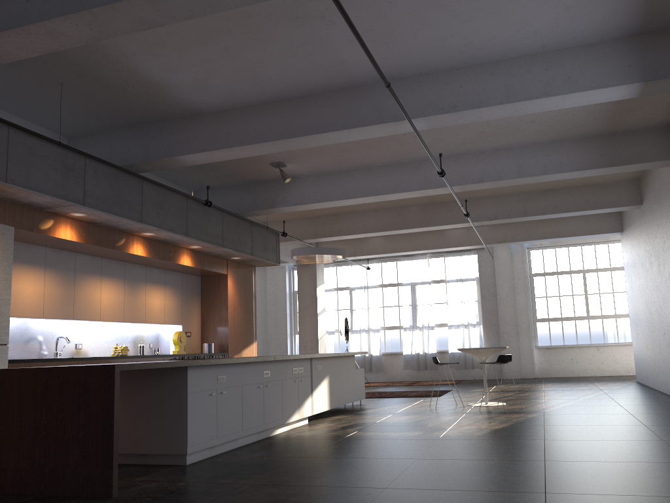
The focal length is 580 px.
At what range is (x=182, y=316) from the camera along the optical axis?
32.6ft

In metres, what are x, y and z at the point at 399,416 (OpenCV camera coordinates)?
(0.58, 2.23, 8.48)

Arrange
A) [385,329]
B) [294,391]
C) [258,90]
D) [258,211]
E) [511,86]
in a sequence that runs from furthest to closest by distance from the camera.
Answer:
[385,329]
[258,211]
[294,391]
[258,90]
[511,86]

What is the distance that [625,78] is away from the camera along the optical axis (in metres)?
5.74

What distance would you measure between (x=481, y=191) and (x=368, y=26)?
255 inches

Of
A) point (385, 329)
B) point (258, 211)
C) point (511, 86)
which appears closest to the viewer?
point (511, 86)

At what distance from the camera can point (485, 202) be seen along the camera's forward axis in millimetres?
11815

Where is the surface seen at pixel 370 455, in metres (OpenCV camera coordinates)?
(0.10, 1.81, 5.48)

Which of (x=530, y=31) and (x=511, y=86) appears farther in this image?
(x=511, y=86)

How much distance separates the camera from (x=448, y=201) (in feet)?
39.5

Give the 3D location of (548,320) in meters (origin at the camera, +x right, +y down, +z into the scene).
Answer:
(5.46, 1.63, 16.73)

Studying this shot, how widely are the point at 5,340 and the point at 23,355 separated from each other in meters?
1.29

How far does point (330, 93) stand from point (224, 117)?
1386 mm

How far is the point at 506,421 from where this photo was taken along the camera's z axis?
7479 millimetres

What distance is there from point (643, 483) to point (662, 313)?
6860 millimetres

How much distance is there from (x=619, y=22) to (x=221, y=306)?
7.57 meters

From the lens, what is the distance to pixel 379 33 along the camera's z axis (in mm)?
5537

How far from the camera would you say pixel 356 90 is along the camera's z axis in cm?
661

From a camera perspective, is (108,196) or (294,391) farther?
(294,391)

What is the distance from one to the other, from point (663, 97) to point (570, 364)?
34.4ft

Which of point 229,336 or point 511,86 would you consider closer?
point 511,86

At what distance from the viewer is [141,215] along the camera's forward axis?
7.49m

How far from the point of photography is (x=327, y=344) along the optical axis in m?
18.3
